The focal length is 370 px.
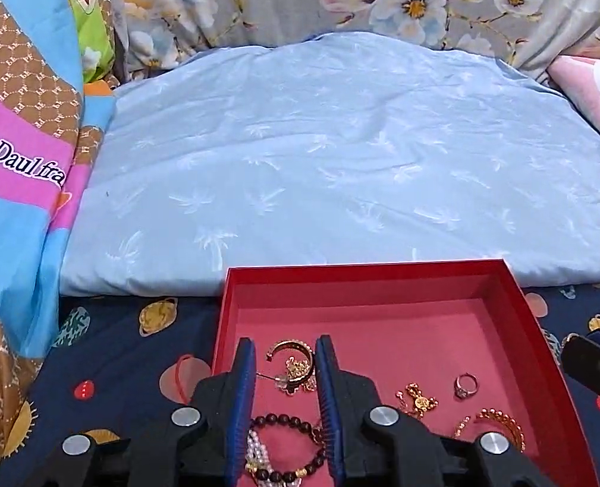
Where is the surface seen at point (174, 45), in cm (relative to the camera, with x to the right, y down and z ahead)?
(-35.1, -56.9, 89.0)

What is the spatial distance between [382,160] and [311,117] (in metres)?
0.172

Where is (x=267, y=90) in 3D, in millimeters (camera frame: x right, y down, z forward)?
(-61, -303, 678)

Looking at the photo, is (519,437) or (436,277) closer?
(519,437)

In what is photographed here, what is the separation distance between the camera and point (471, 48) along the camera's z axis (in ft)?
2.880

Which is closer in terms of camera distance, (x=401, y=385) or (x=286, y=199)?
(x=401, y=385)

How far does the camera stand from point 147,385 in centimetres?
25.3

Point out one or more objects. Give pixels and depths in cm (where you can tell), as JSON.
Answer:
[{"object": "red tray", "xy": [367, 273], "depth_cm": 29.1}, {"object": "small ring", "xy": [465, 384]}, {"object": "dark bead bracelet", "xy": [283, 451]}, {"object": "gold hoop earring", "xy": [286, 348]}, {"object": "gold bangle", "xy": [500, 418]}, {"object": "gold pendant", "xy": [416, 395], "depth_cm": 24.6}]

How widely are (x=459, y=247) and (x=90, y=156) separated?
1.541ft

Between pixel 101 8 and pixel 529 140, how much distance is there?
928 mm

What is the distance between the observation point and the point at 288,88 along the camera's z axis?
685 millimetres

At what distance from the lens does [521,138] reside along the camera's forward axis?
564 millimetres

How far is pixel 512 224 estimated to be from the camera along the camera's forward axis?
35.6 cm

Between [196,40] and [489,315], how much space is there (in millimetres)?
975

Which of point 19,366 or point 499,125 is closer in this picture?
point 19,366

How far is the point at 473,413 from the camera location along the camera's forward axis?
0.759ft

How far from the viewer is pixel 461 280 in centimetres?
30.2

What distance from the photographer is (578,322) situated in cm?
29.0
